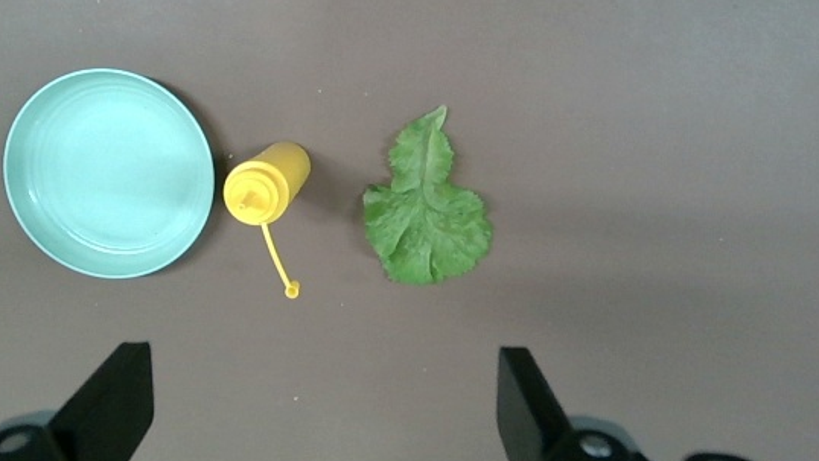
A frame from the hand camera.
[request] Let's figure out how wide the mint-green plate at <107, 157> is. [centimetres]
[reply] 19.8 centimetres
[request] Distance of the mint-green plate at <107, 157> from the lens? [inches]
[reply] 22.1 inches
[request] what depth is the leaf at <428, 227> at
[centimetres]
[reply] 55.9 centimetres
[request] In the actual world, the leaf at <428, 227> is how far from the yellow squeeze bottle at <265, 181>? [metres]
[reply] 0.201 metres
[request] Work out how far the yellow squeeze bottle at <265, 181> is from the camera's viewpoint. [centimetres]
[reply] 41.4 centimetres
